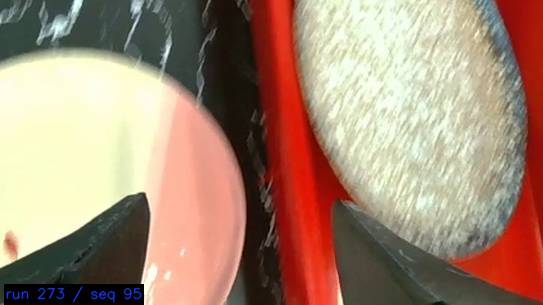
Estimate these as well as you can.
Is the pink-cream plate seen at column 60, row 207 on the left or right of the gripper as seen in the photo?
Left.
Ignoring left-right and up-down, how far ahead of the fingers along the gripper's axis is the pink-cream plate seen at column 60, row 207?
~9 cm.
